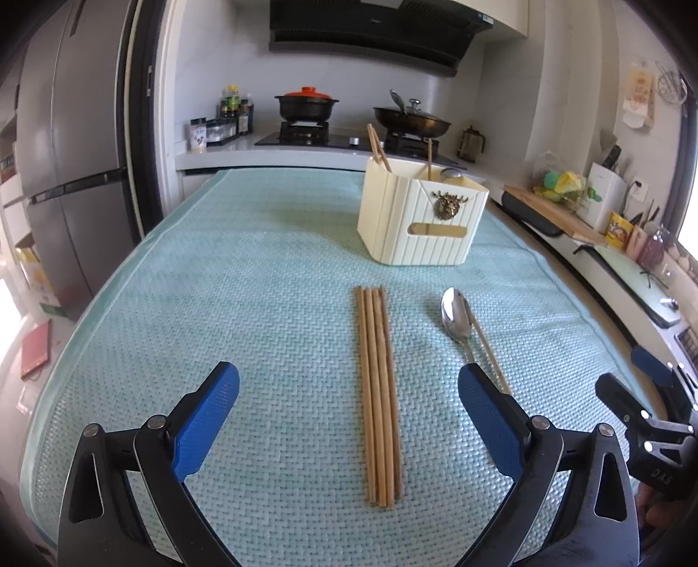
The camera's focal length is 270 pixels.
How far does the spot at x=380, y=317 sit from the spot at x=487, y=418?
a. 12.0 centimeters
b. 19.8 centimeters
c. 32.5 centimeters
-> b.
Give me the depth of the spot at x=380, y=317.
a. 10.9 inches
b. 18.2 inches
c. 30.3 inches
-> a.
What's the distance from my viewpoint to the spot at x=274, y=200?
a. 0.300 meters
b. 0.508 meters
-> b.
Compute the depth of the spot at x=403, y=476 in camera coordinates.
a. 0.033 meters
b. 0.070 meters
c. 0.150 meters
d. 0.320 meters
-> c.
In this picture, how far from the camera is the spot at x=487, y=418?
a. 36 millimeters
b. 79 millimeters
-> b.
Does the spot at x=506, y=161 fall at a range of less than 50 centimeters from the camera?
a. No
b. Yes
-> a.
